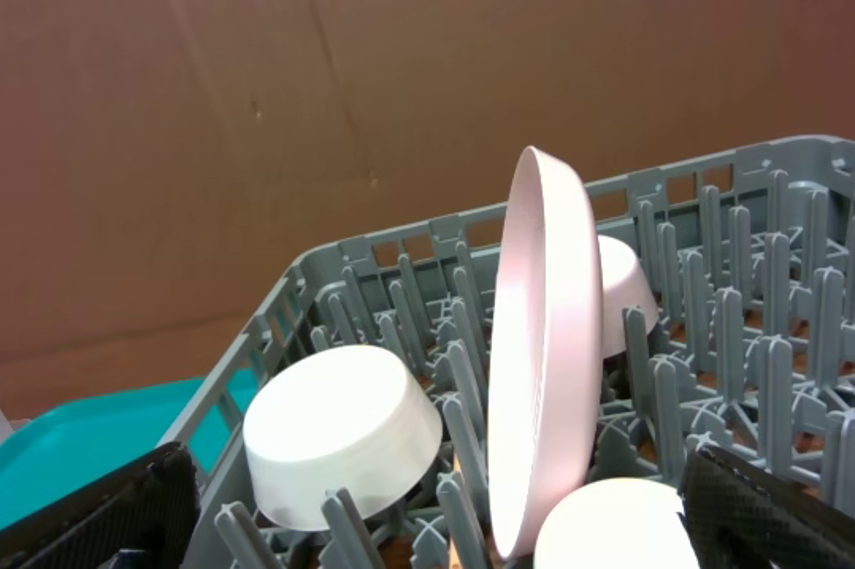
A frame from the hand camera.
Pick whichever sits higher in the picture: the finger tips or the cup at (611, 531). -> the finger tips
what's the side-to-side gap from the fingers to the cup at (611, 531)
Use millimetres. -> right: 49 millimetres
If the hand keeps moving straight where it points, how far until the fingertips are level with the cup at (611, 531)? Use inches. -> approx. 1.3 inches
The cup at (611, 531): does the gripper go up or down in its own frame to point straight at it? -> down
